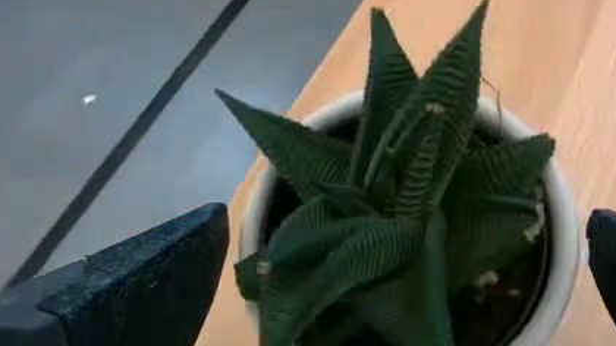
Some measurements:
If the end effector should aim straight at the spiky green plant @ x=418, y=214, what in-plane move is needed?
0.000 metres to the right, 0.011 metres up.

